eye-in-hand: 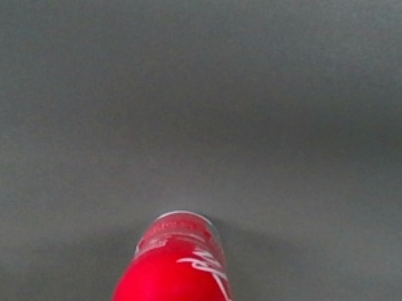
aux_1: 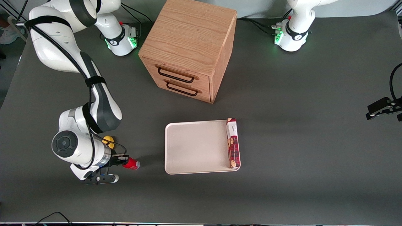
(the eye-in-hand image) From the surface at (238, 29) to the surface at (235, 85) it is 33 millimeters.
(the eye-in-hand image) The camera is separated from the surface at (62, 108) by 306 millimeters.
